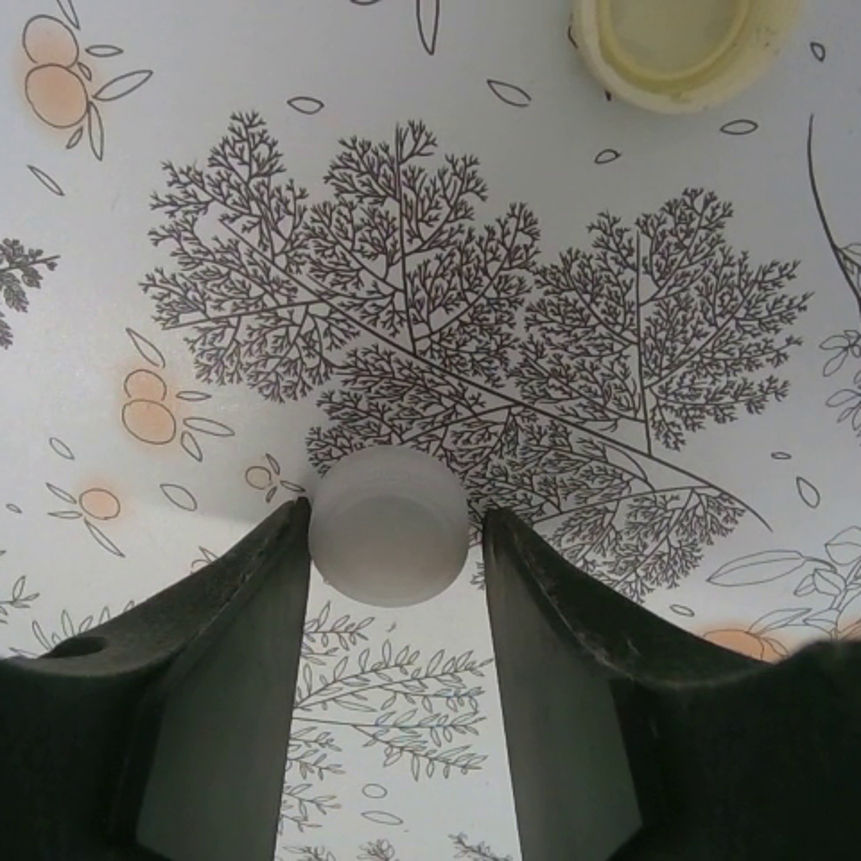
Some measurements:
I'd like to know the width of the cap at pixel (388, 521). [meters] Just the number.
0.031
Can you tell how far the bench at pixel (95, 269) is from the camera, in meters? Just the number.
0.128
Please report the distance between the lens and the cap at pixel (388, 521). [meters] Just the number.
0.134
